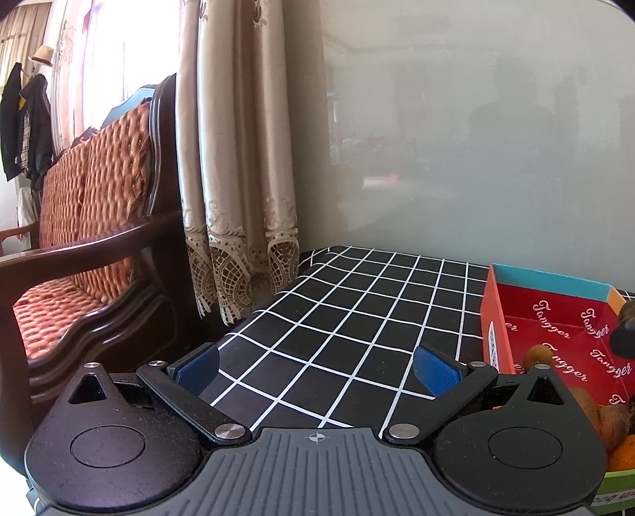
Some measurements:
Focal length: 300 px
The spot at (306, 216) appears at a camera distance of 23 in.
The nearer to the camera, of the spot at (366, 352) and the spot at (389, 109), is the spot at (366, 352).
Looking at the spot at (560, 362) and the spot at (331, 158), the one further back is the spot at (331, 158).
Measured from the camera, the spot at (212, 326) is 22 in away.
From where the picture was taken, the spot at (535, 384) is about 3 in away.
